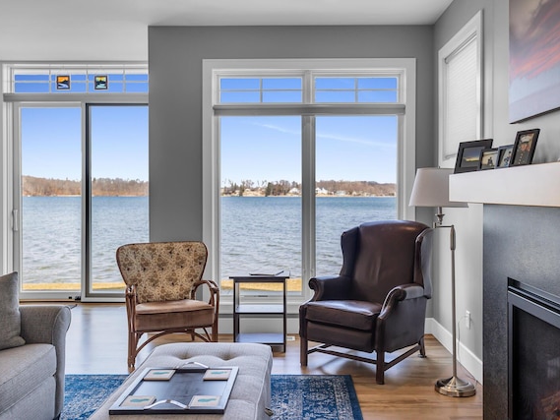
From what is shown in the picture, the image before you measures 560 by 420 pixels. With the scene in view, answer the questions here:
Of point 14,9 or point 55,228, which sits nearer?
point 14,9

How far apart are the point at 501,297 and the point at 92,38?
4.38m

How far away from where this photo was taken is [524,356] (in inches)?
90.7

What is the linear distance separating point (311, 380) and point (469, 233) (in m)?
1.53

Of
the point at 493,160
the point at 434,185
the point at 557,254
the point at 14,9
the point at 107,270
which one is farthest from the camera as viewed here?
the point at 107,270

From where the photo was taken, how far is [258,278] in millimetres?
4045

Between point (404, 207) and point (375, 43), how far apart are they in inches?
60.4

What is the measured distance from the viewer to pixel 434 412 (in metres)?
2.85

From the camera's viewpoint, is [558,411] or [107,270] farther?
[107,270]

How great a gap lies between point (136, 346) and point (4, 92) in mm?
3679

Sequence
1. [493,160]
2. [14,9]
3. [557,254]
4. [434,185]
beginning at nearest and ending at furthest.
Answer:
[557,254] → [493,160] → [434,185] → [14,9]

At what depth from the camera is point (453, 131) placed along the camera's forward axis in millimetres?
3998

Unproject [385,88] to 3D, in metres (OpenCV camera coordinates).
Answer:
(1.00, -1.15, 4.61)

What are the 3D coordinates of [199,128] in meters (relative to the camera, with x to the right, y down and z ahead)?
(-0.75, -0.76, 4.57)

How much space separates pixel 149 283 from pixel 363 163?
223 centimetres

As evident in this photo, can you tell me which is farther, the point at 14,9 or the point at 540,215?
the point at 14,9

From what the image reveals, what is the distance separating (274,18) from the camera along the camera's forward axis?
14.2 feet

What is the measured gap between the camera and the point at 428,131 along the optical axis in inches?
176

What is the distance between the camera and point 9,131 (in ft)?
18.8

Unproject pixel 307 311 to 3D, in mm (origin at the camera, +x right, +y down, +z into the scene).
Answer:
(207, 758, 3666)

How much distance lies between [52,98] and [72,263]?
6.31 feet

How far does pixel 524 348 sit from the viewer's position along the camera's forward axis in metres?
2.30

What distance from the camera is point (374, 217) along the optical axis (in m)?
4.67
